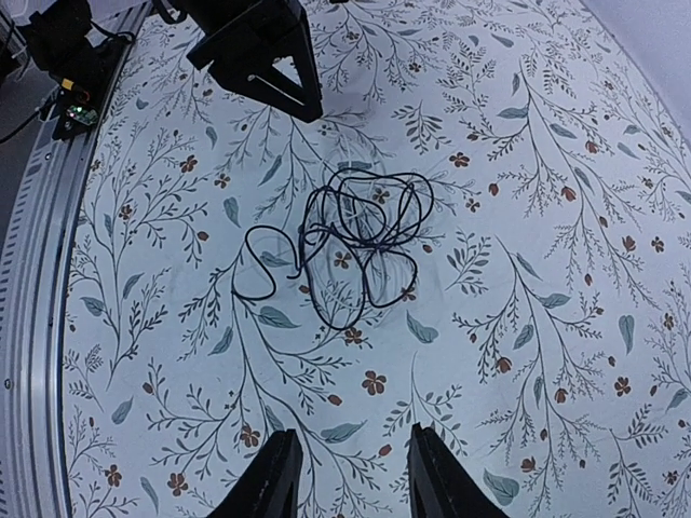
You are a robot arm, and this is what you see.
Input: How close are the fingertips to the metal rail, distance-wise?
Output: 15.3 inches
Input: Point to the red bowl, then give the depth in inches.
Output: I don't see any red bowl in this image.
